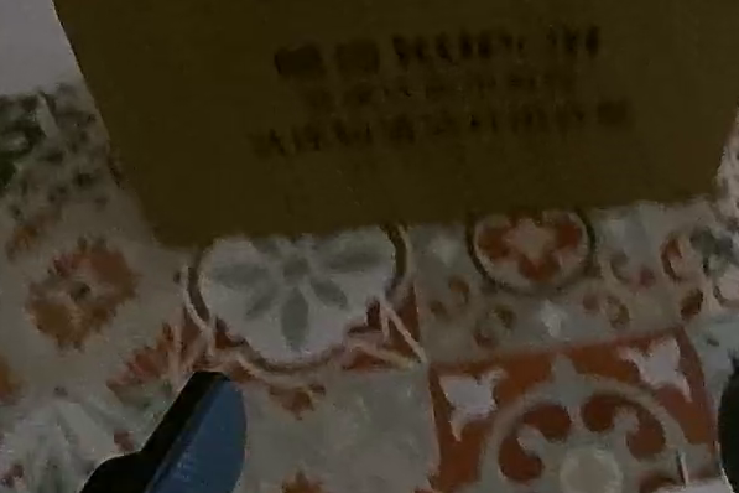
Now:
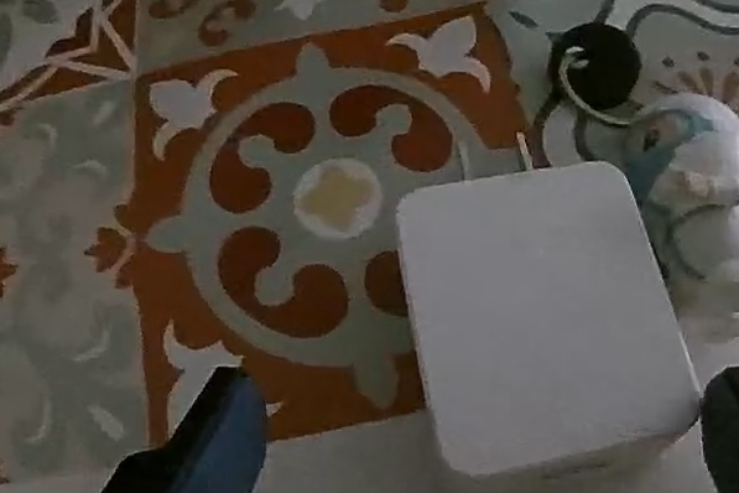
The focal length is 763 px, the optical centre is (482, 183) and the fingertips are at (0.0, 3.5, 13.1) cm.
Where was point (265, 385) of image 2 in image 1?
out of view
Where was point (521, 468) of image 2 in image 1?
out of view
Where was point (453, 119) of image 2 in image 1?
[666, 422]
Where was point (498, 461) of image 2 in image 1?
out of view
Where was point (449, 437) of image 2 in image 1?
out of view
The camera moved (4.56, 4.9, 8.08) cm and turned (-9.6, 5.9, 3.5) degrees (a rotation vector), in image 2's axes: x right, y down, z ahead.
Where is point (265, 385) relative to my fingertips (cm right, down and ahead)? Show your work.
In image 1: out of view, so can't triangulate
Depth by eye ≈ 13.8 cm
Right of the camera ≈ -4.1 cm
Down from the camera ≈ 3.9 cm
Offset = (right, down, depth) - fingertips = (-4.1, 3.9, 13.8) - (0.0, 3.5, 13.1) = (-4.1, 0.4, 0.7) cm
Is that point where the fingertips would close? maybe
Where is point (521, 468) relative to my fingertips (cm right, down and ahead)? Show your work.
In image 1: out of view, so can't triangulate
Depth by eye ≈ 11.1 cm
Right of the camera ≈ 0.6 cm
Down from the camera ≈ 4.4 cm
Offset = (right, down, depth) - fingertips = (0.6, 4.4, 11.1) - (0.0, 3.5, 13.1) = (0.6, 0.9, -2.0) cm
Is that point where the fingertips would close? yes
